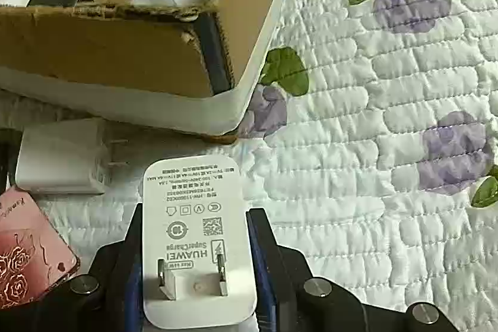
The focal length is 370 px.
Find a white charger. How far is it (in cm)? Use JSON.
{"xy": [198, 239], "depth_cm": 9.0}
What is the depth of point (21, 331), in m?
0.061
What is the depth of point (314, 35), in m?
0.205
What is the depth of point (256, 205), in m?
0.166
